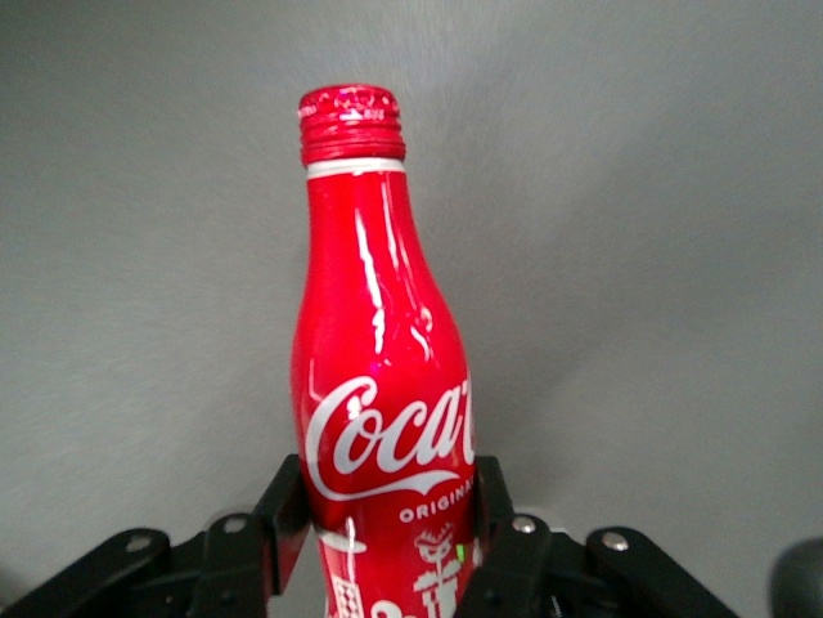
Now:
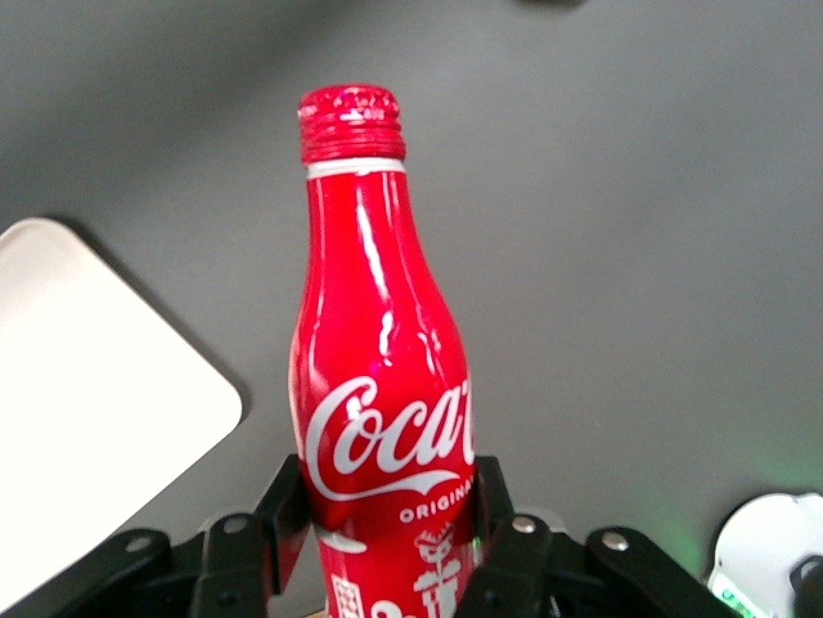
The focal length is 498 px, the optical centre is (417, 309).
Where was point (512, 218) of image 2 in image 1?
[676, 206]
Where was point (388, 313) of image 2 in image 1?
moved
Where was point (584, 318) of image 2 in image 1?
out of view
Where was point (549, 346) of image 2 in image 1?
[796, 474]
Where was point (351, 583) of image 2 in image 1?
moved
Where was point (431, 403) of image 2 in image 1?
moved
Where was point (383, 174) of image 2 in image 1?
moved
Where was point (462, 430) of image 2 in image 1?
moved
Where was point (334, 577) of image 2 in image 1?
moved
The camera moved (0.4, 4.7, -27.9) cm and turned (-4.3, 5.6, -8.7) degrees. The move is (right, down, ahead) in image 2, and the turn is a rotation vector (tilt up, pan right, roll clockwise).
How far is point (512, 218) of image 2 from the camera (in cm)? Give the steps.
Match in image 1: (676, 206)
Lens distortion: small
Without the rotation = (676, 206) rotated by (4.3, -5.6, 8.7) degrees = (635, 208)
Parallax in x = 635 - 512 = 123 px
Pixels from centre = 635 - 417 = 218 px
Depth = (focal length * move right - pixels from centre * move ahead) / parallax = (498 * 0.4 - 218 * (-27.9)) / 123 = (199.2 - (-6082.2)) / 123 = 6281.4 / 123 = 51.1 cm
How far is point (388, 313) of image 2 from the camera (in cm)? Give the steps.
Match in image 1: it moved, so can't triangulate
Depth ~ 11.9 cm
